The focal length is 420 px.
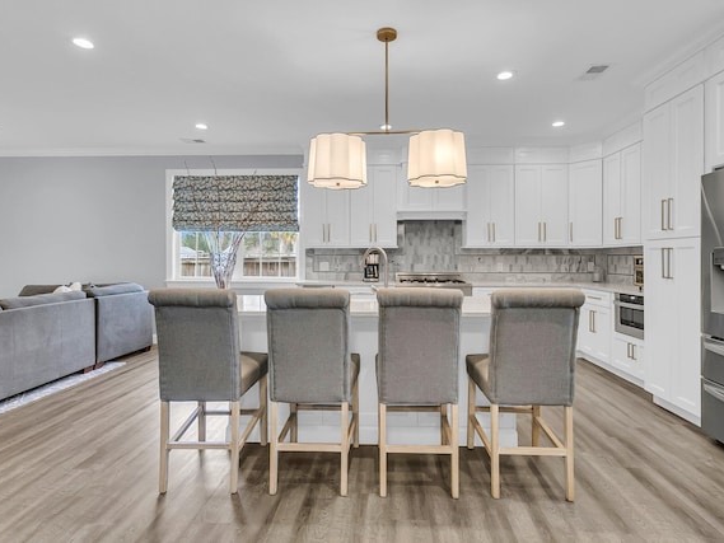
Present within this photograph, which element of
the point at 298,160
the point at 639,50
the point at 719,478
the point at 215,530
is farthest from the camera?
the point at 298,160

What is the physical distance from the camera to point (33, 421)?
10.0 ft

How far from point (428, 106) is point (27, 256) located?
18.8 ft

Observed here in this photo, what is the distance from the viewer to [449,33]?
8.94 ft

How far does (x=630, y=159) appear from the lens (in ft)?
13.9

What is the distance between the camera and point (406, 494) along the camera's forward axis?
2104mm

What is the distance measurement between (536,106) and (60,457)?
461cm

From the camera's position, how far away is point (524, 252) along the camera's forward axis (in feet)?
17.9

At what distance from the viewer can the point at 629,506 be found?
198 centimetres

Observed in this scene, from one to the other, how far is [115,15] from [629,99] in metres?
4.16

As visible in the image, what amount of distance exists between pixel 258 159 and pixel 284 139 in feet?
2.13

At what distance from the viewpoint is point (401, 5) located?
2428 millimetres

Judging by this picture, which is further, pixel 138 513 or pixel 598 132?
pixel 598 132

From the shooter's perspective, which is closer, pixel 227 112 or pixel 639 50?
pixel 639 50

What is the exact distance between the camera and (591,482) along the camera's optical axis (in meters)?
2.20

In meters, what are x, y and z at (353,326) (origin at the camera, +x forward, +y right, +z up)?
(2.60, -0.05, -0.34)

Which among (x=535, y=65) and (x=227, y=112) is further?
(x=227, y=112)

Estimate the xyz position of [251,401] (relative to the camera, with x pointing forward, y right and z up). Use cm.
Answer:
(267, -70, -82)

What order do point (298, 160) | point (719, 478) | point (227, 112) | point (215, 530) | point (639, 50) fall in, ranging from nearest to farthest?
point (215, 530) < point (719, 478) < point (639, 50) < point (227, 112) < point (298, 160)

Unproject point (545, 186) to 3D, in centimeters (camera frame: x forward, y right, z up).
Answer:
(508, 222, 103)

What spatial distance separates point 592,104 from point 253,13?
3.19 metres

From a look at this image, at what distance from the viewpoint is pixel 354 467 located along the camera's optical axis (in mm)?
2368

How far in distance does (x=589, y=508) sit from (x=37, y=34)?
4.27m
